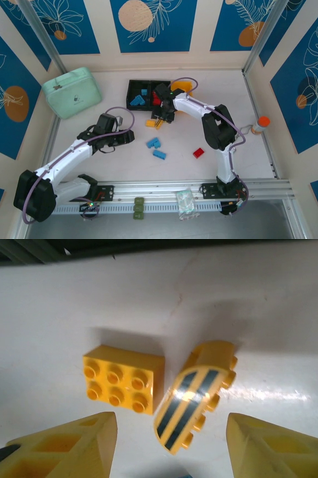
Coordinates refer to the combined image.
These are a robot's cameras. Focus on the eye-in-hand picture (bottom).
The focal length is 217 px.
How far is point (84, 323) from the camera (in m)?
0.146
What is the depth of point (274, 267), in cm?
9.9
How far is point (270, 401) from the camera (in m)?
0.124
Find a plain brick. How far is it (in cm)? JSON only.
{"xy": [123, 379], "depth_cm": 12.8}
